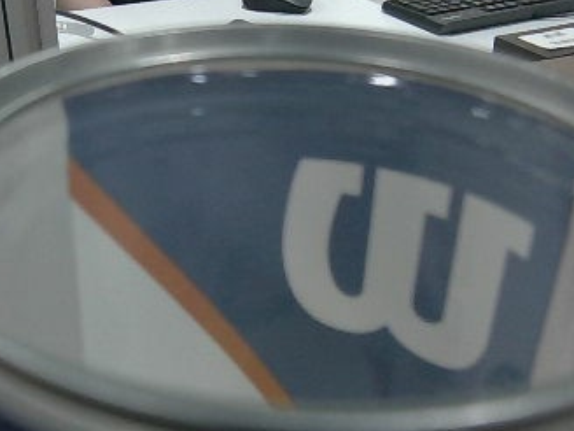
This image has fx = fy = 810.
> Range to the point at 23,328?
19.3cm
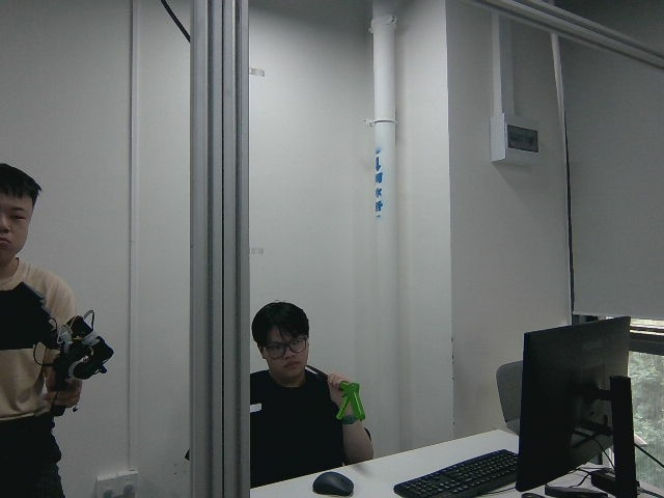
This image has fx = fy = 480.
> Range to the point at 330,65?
287.2cm
